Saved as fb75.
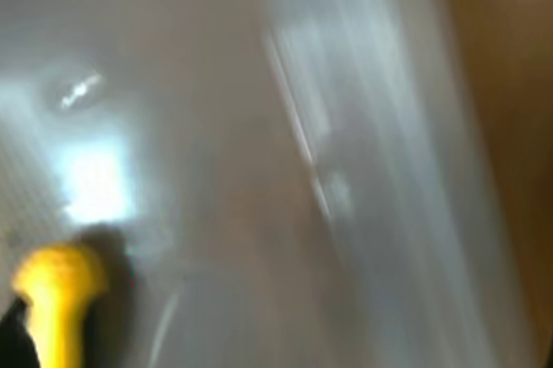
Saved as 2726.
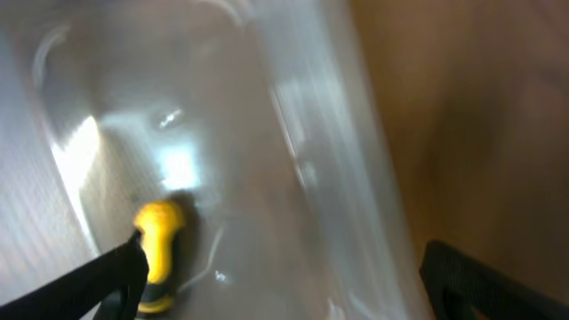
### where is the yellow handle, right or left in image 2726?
left

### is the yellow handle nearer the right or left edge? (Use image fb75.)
left

